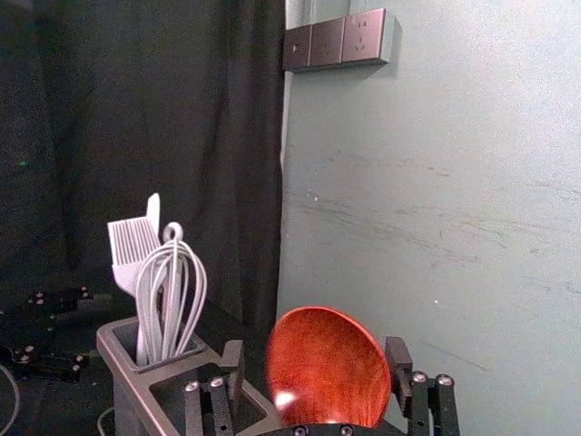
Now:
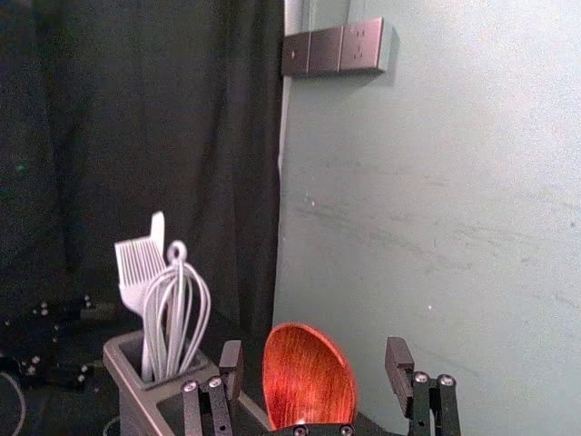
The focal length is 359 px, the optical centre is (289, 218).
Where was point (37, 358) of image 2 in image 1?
[31, 347]
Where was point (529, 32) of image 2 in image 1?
[535, 16]
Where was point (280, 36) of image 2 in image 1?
[282, 31]
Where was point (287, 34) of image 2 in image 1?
[288, 28]
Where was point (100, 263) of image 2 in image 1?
[101, 261]
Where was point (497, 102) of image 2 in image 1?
[502, 89]
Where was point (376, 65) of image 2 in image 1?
[378, 57]
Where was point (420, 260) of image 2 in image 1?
[426, 253]
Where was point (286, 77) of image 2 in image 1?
[287, 72]
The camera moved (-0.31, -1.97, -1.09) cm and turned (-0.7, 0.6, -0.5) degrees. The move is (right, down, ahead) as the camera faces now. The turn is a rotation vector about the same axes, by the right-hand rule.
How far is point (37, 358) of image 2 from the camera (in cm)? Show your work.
Same point in image 1: (31, 347)
Lens distortion: small
Corrected for the turn = (31, 347) rotated by (0.7, -0.6, 0.5) degrees = (25, 341)
Disparity in y = 341 - 358 = -17 px
Pixels from centre = 341 - 218 = 123 px
Depth = (focal length * move down - pixels from centre * move ahead) / disparity = (359 * (-1.97) - 123 * (-1.09)) / (-17) = (-707.23 - (-134.07)) / (-17) = -573.16 / (-17) = 33.7 cm
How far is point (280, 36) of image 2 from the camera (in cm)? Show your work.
Same point in image 1: (282, 31)
Lens distortion: small
Corrected for the turn = (282, 31) rotated by (0.7, -0.6, 0.5) degrees = (280, 25)
Disparity in y = 25 - 36 = -11 px
Pixels from centre = 25 - 218 = -193 px
Depth = (focal length * move down - pixels from centre * move ahead) / disparity = (359 * (-1.97) - (-193) * (-1.09)) / (-11) = (-707.23 - 210.37) / (-11) = -917.6 / (-11) = 83.4 cm
